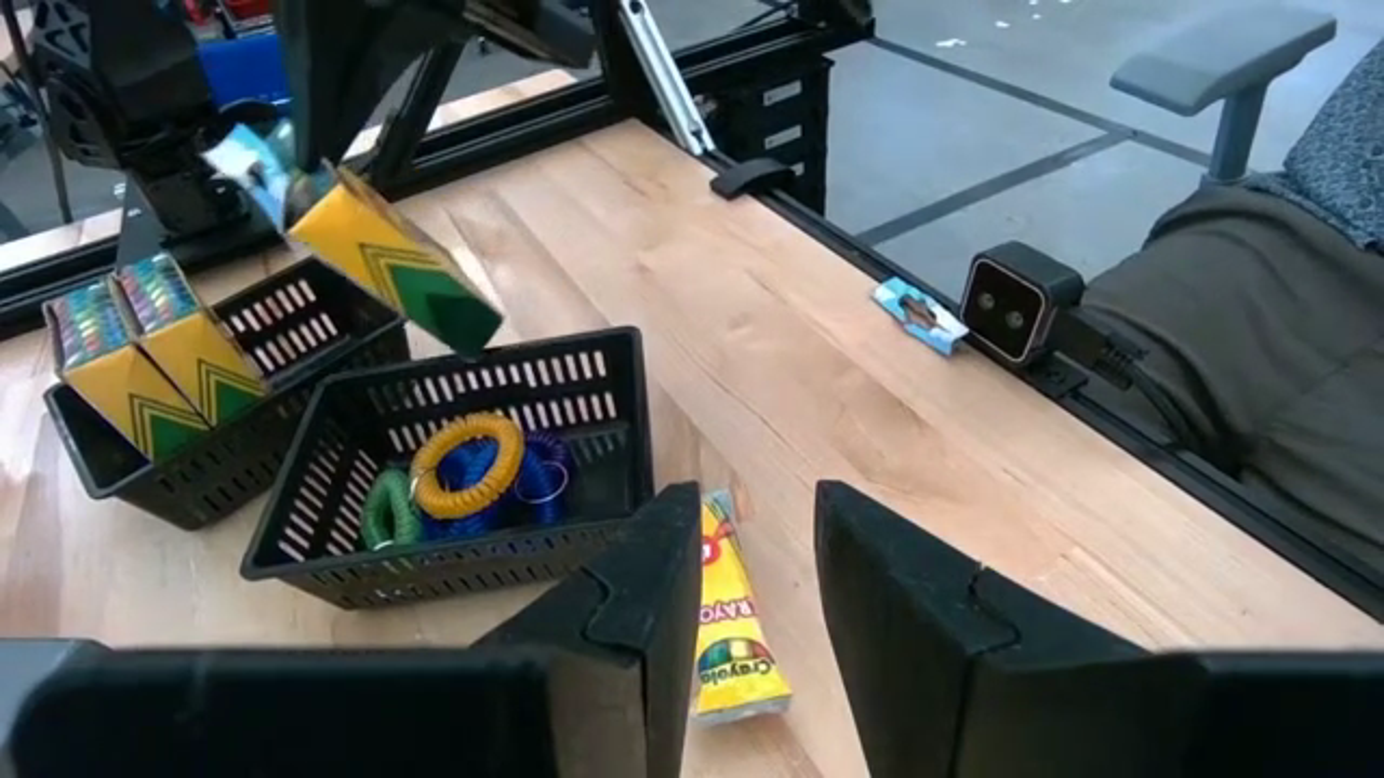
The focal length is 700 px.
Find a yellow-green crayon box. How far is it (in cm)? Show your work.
Location: (117, 379)
Opposite edges: (92, 404), (141, 350)
Apparent span = √((141 - 92)² + (404 - 350)²) = 73 px
Actual span ≈ 3.2 cm
Distance = focal length × actual span / apparent span = 700 × 3.2 / 73 = 30.7 cm
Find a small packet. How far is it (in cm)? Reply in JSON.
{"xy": [742, 688], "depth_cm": 23.5}
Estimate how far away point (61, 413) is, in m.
0.331
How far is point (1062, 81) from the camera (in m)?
2.448
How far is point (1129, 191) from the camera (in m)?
1.903
